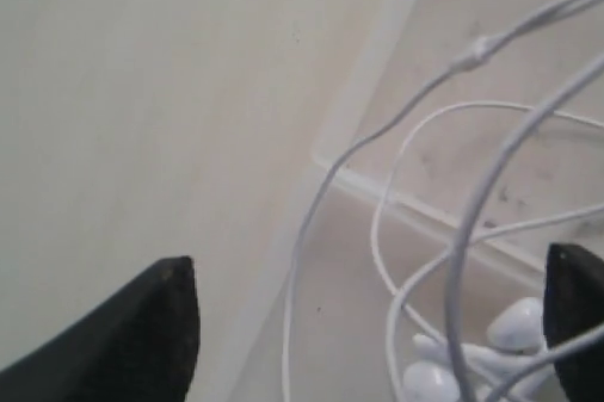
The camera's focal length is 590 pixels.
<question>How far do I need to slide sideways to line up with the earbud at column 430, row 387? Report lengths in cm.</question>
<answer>1.8 to the right</answer>
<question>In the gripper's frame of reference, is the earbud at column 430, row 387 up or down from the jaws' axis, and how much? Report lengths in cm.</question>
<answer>5.0 down</answer>
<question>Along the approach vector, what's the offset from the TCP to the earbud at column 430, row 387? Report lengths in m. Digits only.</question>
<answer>0.027</answer>
